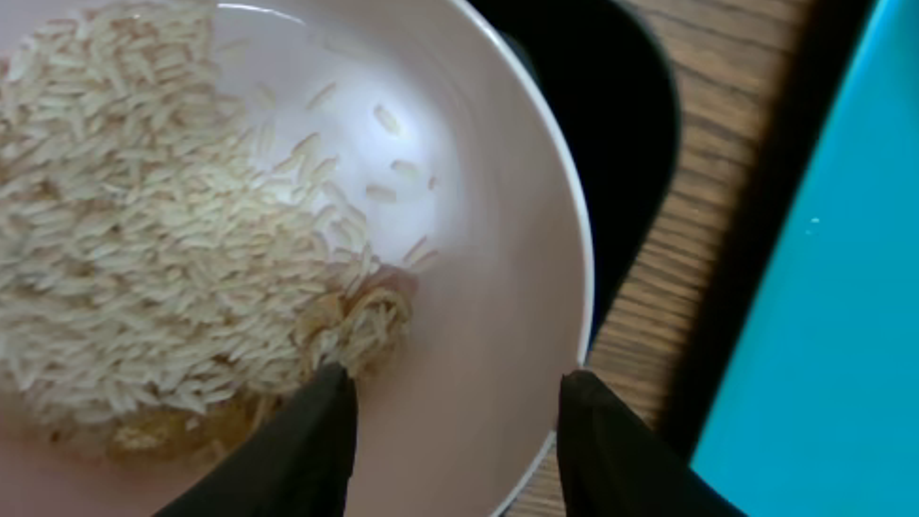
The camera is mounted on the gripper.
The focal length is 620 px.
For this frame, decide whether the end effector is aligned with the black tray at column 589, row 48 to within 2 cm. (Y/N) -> N
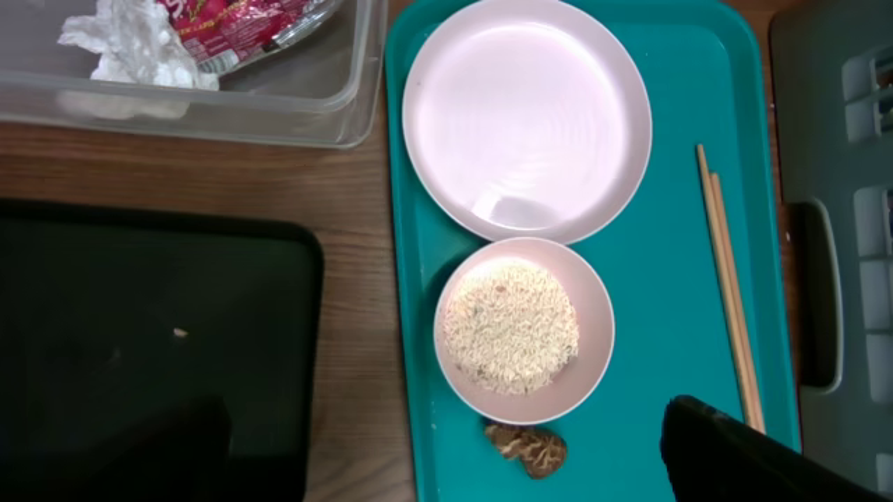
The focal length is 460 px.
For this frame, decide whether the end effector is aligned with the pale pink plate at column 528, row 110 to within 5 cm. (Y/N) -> N
